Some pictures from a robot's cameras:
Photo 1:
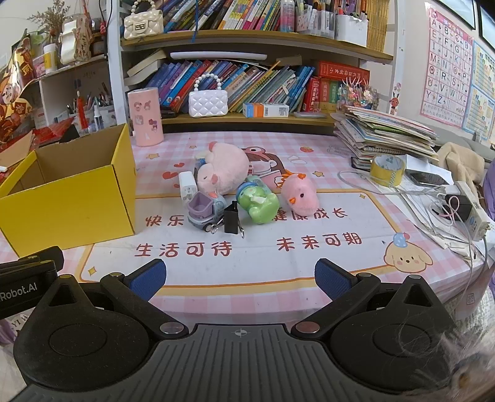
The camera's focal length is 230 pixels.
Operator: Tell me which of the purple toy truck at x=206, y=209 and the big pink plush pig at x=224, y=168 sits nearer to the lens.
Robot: Closer: the purple toy truck
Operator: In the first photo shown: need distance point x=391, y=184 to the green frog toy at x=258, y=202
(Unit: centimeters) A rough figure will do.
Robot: ~34 cm
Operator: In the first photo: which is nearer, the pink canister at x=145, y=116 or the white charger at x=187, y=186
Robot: The white charger is closest.
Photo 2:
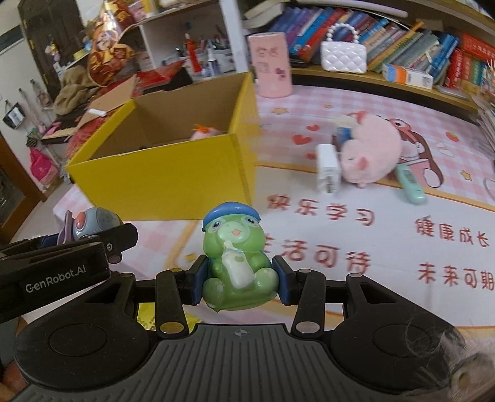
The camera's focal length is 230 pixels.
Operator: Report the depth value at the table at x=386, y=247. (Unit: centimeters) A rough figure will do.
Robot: Maybe 22 cm.
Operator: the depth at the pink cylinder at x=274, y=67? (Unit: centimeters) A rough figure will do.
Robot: Depth: 46 cm.
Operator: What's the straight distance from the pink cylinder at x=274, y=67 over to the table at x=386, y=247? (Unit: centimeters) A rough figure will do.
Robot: Best guess: 44 cm.
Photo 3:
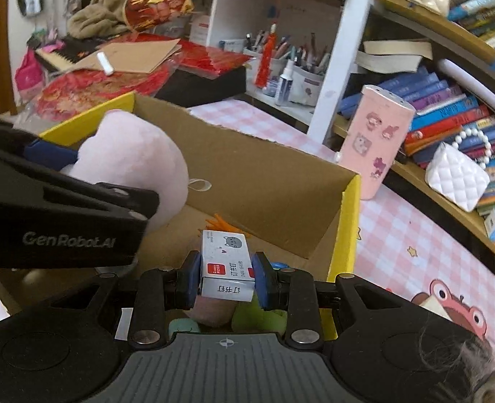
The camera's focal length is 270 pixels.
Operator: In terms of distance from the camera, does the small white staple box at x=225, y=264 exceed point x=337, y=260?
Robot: Nope.
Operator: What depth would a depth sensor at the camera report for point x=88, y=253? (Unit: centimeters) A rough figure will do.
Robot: 8 cm.
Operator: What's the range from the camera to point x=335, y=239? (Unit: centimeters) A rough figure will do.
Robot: Roughly 19 cm from the viewpoint.
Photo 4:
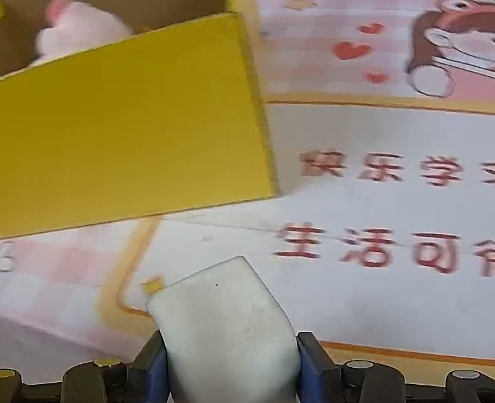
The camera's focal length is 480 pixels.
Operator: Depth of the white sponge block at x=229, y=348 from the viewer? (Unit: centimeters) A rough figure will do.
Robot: Its depth is about 12 cm.
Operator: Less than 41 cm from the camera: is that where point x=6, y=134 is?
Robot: Yep.
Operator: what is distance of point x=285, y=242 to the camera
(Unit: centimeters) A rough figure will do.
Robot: 26 cm.
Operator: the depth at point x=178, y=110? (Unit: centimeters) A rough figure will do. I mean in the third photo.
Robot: Around 24 cm.
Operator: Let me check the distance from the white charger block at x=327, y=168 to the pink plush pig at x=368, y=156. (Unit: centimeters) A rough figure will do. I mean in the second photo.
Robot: Close to 6 cm.
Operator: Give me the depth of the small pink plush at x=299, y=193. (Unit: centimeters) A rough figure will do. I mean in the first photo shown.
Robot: It's roughly 35 cm from the lens.
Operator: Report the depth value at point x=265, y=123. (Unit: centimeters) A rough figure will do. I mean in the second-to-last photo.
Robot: Its depth is about 53 cm.
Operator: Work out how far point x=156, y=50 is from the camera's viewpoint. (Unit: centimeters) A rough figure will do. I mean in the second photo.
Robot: Its depth is about 73 cm.
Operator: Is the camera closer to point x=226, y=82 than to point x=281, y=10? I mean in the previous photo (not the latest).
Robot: Yep.
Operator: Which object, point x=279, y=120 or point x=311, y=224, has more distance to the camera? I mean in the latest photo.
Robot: point x=279, y=120
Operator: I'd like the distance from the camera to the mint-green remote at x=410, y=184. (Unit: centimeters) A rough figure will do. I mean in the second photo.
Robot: Roughly 24 cm from the viewpoint.
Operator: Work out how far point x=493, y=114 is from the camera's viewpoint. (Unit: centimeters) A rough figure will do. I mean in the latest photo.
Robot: It's about 31 cm away.
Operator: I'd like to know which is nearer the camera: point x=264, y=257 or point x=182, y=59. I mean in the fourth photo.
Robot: That's point x=182, y=59.
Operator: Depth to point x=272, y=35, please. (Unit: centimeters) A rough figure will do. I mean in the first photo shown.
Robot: 55 cm from the camera.
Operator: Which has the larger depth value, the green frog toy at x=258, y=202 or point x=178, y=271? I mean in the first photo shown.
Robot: The green frog toy at x=258, y=202 is deeper.
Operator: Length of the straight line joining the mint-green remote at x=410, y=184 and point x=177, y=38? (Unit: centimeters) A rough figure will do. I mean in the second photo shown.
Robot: That's roughly 103 cm.
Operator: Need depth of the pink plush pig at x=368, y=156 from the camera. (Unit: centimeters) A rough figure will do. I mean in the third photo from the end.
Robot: It's roughly 25 cm from the lens.
